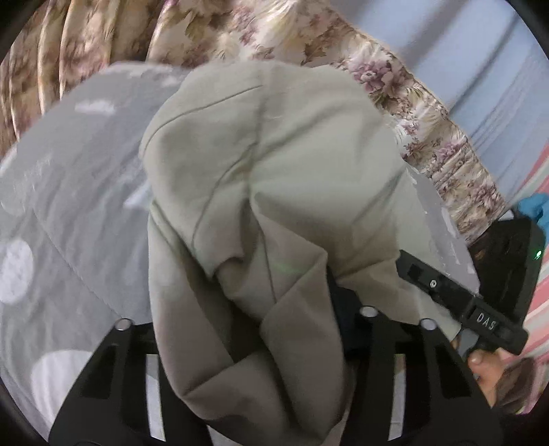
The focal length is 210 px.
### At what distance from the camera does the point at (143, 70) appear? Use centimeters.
25.8 cm.

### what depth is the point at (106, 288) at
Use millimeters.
94 mm.

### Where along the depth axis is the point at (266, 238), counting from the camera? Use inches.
3.8 in.

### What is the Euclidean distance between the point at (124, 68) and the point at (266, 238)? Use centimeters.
43.0 cm.

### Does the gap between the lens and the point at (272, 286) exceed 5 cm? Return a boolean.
True

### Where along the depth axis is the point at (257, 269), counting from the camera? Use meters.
0.094 m.

